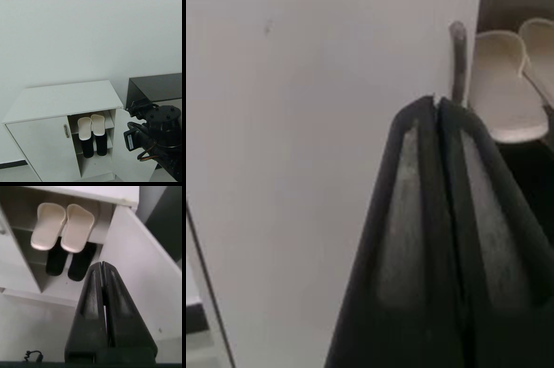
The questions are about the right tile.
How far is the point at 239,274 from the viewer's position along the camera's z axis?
1.831 ft

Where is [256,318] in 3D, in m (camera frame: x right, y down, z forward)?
(-0.110, 0.129, 0.611)

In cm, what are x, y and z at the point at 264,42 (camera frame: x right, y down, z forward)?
(-7.0, -9.4, 40.6)

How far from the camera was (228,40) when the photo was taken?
396mm

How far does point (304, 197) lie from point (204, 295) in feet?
0.438

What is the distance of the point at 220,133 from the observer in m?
0.445

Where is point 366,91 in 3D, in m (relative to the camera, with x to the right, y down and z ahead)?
(-0.003, -0.070, 0.460)

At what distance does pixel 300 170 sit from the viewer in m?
0.494

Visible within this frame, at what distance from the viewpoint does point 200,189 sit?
47.5cm

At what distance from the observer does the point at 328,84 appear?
1.457 feet

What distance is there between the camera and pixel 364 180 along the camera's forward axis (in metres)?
0.521

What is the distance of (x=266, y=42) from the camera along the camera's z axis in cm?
40.6

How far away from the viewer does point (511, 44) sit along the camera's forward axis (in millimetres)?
616

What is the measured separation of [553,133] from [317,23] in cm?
53.8

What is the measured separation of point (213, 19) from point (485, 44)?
318 millimetres
